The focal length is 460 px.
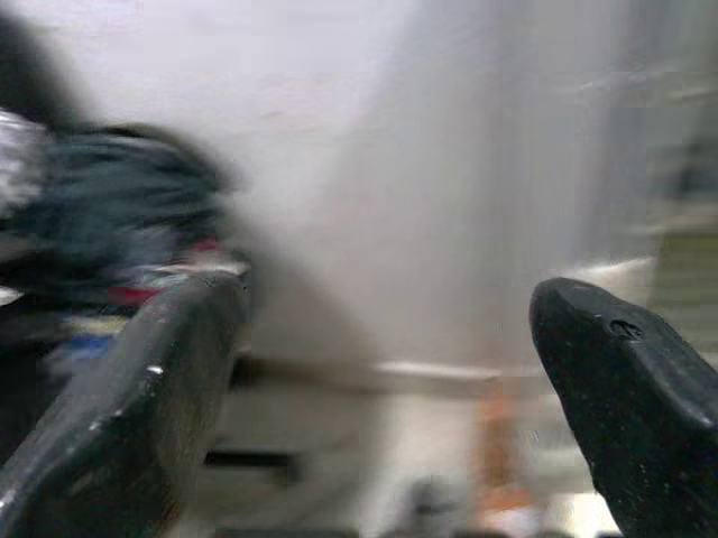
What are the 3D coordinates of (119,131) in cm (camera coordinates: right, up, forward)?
(-43.2, 24.3, 80.4)

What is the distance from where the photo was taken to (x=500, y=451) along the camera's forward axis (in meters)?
0.788

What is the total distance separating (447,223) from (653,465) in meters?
0.789

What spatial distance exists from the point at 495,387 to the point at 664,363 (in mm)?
851

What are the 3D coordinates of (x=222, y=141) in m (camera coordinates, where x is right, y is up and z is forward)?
(-0.259, 0.235, 0.844)

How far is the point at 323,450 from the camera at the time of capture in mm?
944

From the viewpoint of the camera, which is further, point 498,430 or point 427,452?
point 427,452

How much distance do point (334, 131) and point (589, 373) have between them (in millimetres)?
773

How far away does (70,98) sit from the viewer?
0.850 m

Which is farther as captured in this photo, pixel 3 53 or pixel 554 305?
pixel 3 53

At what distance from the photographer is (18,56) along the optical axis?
2.523ft

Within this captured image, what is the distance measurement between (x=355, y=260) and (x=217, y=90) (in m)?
0.402

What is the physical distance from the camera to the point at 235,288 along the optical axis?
3.85 inches

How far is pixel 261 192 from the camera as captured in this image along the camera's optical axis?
34.48 inches

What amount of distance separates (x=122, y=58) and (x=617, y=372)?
37.64 inches

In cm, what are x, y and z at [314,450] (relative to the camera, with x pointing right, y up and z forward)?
(-9.7, -38.4, 94.7)

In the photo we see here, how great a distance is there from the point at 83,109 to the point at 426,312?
2.570 feet

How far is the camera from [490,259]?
84.6 cm

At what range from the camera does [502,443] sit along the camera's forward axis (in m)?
0.785

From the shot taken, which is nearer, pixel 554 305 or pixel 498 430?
pixel 554 305

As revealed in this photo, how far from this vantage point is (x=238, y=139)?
83.6 centimetres
